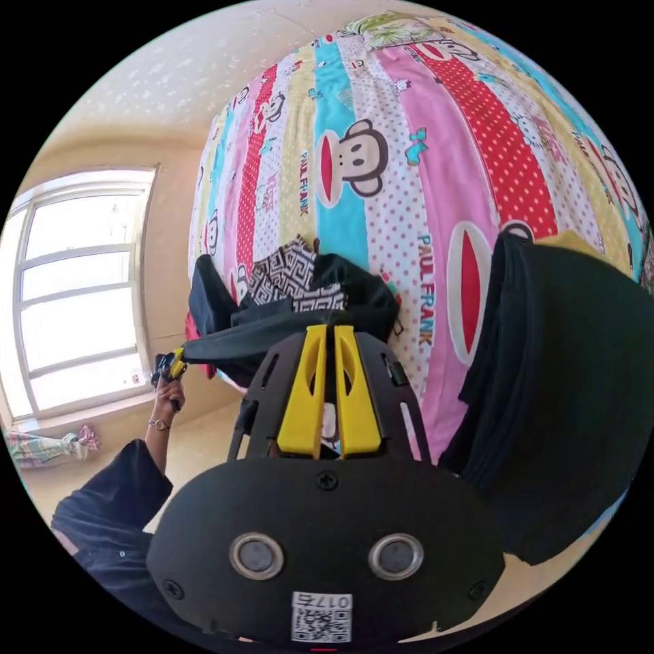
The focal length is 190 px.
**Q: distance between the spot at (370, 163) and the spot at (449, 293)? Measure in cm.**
About 30.9 cm.

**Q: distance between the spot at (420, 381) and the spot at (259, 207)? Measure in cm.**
About 64.3 cm.

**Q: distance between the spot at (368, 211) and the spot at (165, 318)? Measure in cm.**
About 169.5 cm.

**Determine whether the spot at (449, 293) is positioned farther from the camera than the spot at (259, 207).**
No.

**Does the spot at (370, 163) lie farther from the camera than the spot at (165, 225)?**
No.

